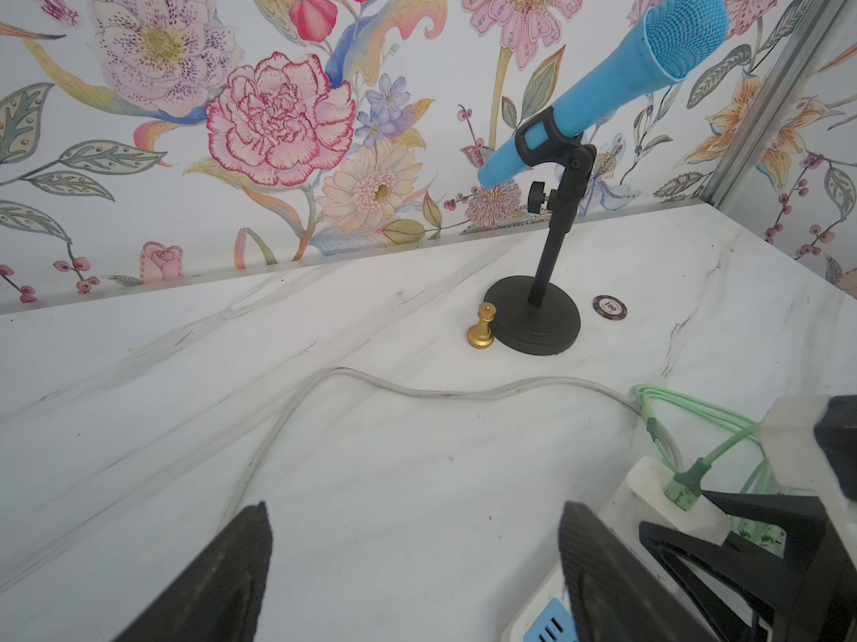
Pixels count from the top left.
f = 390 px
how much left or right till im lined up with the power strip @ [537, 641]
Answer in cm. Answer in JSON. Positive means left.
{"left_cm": -7.1}

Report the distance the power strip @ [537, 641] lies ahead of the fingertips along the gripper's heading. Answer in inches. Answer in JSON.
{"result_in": 2.4}

